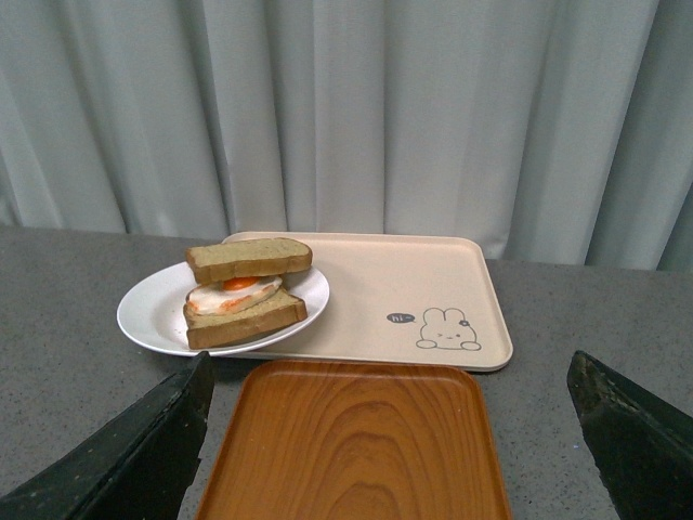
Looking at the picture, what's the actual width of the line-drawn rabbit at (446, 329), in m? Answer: I'd estimate 0.058 metres.
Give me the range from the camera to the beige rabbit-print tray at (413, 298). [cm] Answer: About 53.5 centimetres.
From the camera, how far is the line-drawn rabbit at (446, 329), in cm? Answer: Its depth is about 48.3 centimetres.
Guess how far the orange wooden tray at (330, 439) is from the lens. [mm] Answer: It's 364 millimetres away.
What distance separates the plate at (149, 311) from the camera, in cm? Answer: Looks like 48.0 centimetres.
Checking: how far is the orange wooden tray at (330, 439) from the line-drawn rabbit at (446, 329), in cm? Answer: approx 18.8 centimetres
